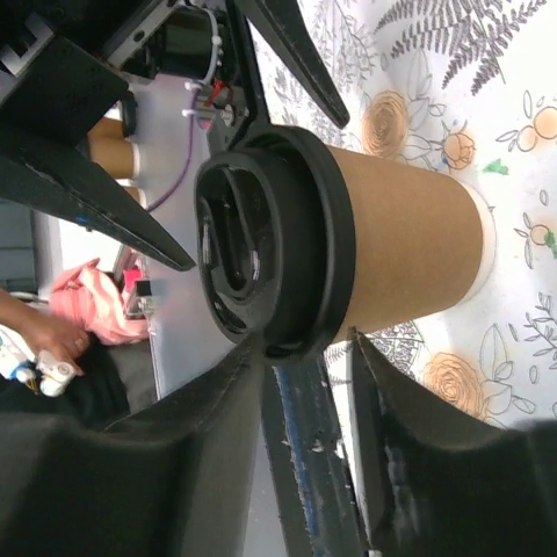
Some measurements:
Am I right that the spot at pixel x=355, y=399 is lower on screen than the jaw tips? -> yes
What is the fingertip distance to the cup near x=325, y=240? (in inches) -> 1.3 inches
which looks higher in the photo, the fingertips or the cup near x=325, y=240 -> the cup near x=325, y=240
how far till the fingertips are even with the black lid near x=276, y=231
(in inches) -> 0.8 inches
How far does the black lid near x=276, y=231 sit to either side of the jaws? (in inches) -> 0.3 inches left
